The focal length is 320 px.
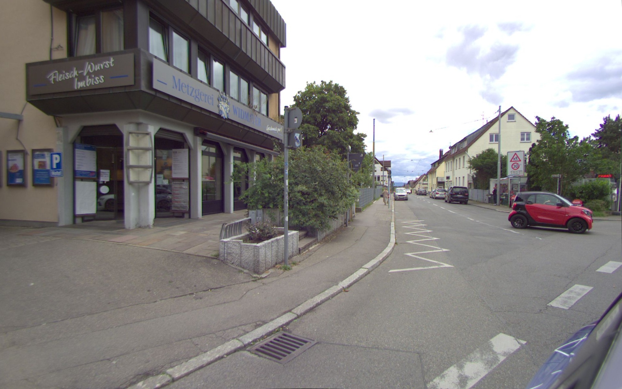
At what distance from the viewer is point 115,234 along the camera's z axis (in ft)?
22.8

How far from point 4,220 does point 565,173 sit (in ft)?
105

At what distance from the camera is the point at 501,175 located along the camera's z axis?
99.9ft

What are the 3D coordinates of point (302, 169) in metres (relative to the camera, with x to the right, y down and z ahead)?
(-0.14, -0.58, 9.30)

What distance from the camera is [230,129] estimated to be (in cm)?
1106

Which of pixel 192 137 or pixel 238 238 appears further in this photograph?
pixel 192 137

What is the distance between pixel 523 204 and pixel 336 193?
27.7 ft

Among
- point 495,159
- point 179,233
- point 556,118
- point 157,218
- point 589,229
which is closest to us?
point 179,233

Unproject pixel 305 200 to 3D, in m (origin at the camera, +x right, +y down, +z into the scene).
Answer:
(-0.03, 0.24, 8.72)

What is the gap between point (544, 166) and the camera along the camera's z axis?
25.0 metres

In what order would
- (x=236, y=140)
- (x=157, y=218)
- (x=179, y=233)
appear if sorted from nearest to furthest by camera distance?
(x=179, y=233), (x=157, y=218), (x=236, y=140)

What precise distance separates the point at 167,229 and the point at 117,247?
1.53 m

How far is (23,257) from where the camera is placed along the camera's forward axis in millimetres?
5294

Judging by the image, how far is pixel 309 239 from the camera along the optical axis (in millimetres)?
8021

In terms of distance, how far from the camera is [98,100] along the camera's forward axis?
24.3 ft

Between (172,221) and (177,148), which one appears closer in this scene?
(172,221)

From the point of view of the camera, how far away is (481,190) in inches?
1518

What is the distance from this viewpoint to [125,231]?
282 inches

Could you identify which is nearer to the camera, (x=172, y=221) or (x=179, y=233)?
(x=179, y=233)

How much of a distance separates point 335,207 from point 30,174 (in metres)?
8.50

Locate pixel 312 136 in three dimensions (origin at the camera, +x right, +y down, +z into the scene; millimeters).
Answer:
(467, -4238, 26379)

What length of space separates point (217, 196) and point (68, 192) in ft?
14.7

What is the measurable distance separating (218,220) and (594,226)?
16505mm
